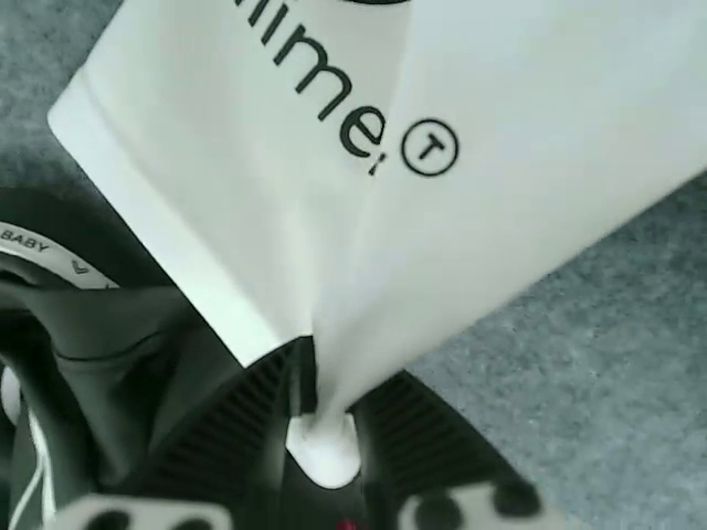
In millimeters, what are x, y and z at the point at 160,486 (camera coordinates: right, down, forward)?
(-30, 36, 82)

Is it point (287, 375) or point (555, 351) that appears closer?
point (287, 375)

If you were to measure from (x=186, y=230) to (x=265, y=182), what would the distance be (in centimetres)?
2.5

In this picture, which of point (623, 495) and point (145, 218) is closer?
point (145, 218)

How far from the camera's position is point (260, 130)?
13.3cm

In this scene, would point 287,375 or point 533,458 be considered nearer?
point 287,375

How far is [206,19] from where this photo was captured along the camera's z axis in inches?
5.07

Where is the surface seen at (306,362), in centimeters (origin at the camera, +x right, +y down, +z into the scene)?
(-0.9, 2.4, 12.1)

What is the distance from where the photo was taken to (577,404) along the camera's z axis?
0.620 feet

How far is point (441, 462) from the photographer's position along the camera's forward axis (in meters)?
0.090

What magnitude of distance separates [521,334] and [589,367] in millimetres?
31

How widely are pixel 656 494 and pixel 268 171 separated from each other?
206 millimetres

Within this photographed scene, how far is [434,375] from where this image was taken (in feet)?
0.592

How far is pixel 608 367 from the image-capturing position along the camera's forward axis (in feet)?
0.595

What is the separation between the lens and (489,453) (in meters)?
0.090

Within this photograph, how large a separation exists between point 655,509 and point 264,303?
0.195 metres

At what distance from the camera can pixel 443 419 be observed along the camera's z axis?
0.329 feet

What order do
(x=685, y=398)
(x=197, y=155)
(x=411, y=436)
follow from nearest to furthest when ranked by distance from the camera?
(x=411, y=436) < (x=197, y=155) < (x=685, y=398)

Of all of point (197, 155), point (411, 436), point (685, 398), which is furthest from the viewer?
point (685, 398)

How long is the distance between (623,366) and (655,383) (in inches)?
0.62

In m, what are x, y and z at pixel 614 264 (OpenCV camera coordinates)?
(0.088, 0.001, 0.163)

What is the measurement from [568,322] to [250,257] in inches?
4.36

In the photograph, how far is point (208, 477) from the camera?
8.6cm
